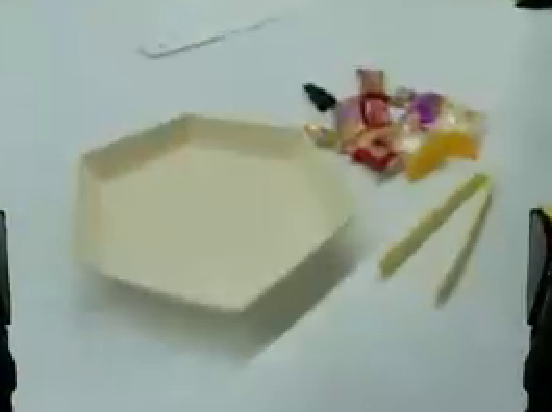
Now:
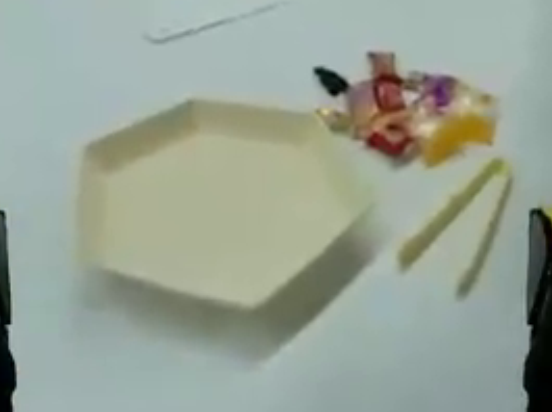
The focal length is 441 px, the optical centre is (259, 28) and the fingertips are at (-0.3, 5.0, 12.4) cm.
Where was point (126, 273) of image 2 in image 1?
[121, 277]
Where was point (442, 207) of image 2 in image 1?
[424, 219]
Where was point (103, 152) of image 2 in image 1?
[100, 162]
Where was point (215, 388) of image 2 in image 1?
[205, 384]
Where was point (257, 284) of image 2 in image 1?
[244, 289]
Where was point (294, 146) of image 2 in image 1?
[281, 160]
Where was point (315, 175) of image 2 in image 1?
[301, 188]
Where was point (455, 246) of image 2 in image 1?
[436, 257]
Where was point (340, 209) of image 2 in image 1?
[323, 220]
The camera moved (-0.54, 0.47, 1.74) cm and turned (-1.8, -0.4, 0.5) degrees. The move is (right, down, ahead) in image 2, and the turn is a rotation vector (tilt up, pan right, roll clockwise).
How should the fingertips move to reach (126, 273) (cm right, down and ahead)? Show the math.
In image 1: (121, 277)
Lens distortion: too large to triangulate
Estimated depth: about 21.7 cm
Right of the camera: about -7.7 cm
Down from the camera: about 14.2 cm
From the fingertips = (right, down, depth) - fingertips = (-7.7, 14.2, 21.7) - (-0.3, 5.0, 12.4) = (-7.4, 9.2, 9.3) cm
Between the fingers? no
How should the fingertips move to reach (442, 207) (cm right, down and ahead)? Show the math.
In image 1: (424, 219)
Lens distortion: too large to triangulate
Estimated depth: about 29.0 cm
Right of the camera: about 13.7 cm
Down from the camera: about 13.4 cm
From the fingertips = (right, down, depth) - fingertips = (13.7, 13.4, 29.0) - (-0.3, 5.0, 12.4) = (14.0, 8.4, 16.6) cm
Between the fingers? no
